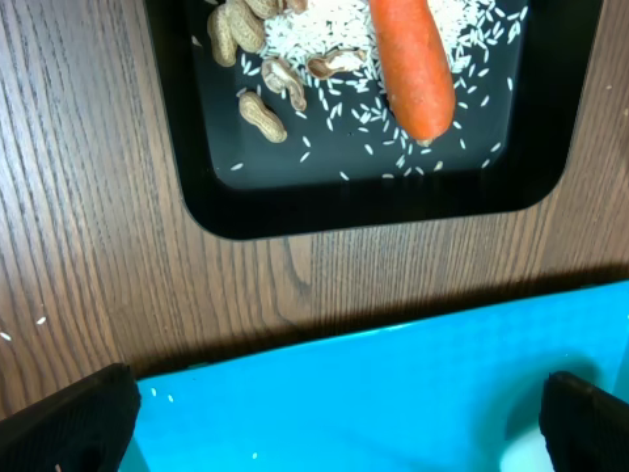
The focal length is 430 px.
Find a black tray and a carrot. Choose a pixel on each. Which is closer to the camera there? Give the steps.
Black tray: at (291, 198), depth ≈ 22.9 cm
Carrot: at (413, 57), depth ≈ 18.6 cm
Depths: 18.6 < 22.9
Answer: carrot
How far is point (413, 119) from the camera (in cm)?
20.2
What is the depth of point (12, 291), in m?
0.230
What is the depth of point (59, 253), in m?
0.226
